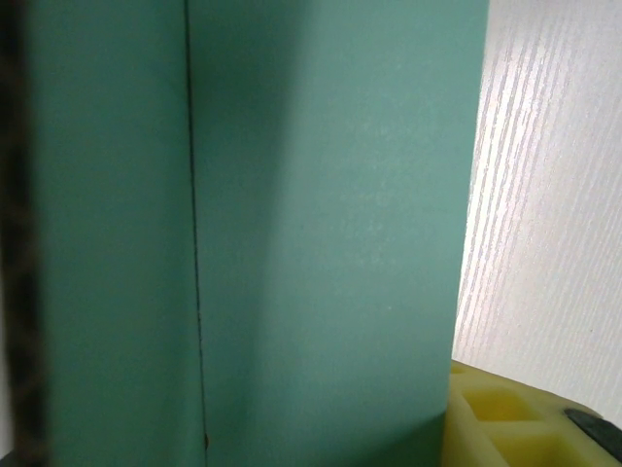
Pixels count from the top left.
The estimated depth of the spot at pixel (227, 335) from the camera is 6.0 centimeters.
The distance of the spot at pixel (227, 335) from the spot at pixel (431, 432) is about 3.8 centimeters.
The offset in depth of the spot at pixel (526, 293) relative to the spot at pixel (465, 413) is 10.3 centimeters.
Measured from the camera, the spot at pixel (315, 340) is 6.1 centimeters away.
The actual distance between the spot at pixel (465, 413) and the spot at pixel (526, 293) is close to 12.4 centimeters.
From the viewpoint of this photo, the spot at pixel (521, 105) is 15.0 centimeters away.
Relative to the camera, the spot at pixel (259, 389) sits at a depth of 6.2 centimeters.
